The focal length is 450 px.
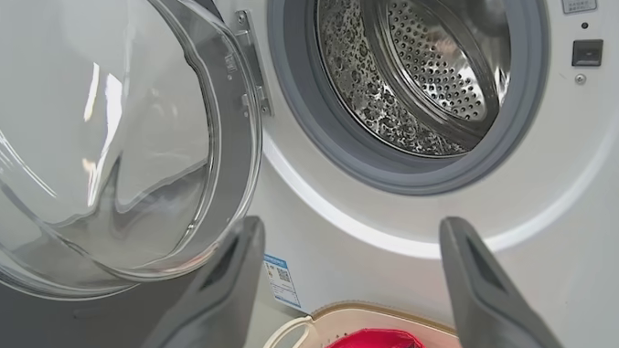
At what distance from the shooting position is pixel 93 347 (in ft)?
1.290

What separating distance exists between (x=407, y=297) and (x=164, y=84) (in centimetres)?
39.5

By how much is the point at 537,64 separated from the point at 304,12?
30.0 cm

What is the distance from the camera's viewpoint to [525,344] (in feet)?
0.241

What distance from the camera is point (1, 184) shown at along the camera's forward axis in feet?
1.091

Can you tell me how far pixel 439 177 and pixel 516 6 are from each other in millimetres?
191

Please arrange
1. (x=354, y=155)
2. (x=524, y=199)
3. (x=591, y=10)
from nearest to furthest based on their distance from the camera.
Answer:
(x=591, y=10), (x=524, y=199), (x=354, y=155)

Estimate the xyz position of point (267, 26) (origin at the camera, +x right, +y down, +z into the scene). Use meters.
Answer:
(-0.054, -0.184, 0.590)

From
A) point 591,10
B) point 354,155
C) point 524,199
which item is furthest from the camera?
point 354,155

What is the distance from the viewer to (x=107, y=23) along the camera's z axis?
411mm

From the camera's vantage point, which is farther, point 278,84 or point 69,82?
point 278,84

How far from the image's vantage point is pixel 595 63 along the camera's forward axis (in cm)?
37.0

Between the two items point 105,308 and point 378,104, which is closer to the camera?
point 105,308

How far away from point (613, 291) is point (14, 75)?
55.6 centimetres

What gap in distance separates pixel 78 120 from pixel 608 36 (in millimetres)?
437

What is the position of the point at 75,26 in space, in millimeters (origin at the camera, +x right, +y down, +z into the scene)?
(-193, -120, 389)

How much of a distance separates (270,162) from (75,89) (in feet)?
0.998

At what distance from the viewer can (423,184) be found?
52.6 centimetres

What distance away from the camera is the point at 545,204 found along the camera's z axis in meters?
0.443

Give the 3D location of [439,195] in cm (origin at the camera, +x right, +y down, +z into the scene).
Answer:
(15.1, 2.6, 52.1)

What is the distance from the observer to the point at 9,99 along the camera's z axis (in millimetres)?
343

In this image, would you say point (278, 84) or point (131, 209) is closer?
point (131, 209)

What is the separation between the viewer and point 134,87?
1.405 feet
